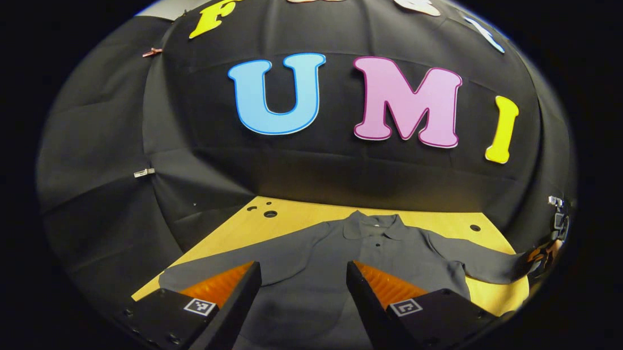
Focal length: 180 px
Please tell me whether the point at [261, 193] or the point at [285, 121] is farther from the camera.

point at [261, 193]

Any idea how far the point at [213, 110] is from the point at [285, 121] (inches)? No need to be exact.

12

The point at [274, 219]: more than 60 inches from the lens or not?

nope

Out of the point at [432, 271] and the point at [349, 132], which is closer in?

point at [432, 271]

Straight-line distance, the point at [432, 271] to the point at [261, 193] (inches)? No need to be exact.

28

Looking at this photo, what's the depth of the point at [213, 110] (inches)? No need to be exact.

23

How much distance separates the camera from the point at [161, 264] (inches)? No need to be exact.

20

